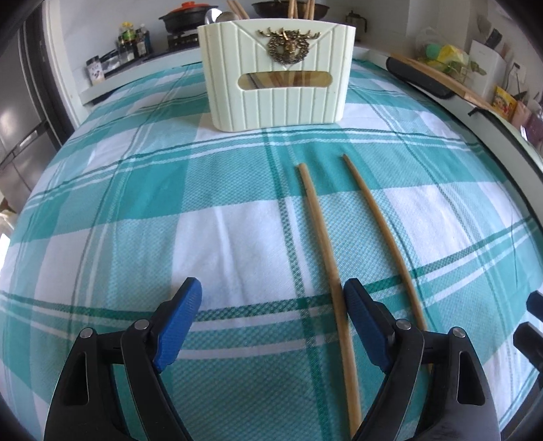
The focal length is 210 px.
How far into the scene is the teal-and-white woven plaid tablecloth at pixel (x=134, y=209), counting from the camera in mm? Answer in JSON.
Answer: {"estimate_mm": 155}
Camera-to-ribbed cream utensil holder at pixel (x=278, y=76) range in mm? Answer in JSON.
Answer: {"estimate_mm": 175}
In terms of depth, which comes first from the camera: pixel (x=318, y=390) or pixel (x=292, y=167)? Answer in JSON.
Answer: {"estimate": "pixel (x=318, y=390)"}
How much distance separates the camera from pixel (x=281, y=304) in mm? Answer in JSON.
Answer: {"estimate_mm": 111}
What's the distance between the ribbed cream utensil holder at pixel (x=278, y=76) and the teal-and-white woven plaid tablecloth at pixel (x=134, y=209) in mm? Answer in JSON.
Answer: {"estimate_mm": 182}
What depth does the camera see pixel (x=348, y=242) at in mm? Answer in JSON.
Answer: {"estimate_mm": 135}
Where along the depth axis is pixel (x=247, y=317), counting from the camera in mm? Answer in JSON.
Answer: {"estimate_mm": 107}
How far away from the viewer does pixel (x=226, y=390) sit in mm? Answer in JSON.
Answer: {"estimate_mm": 82}
